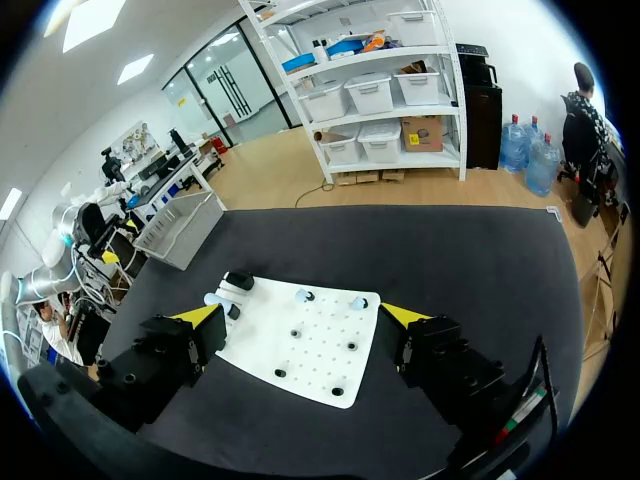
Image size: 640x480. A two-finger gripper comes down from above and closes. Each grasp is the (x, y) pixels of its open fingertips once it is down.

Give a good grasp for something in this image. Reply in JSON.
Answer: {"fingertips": [[298, 309], [312, 284]]}

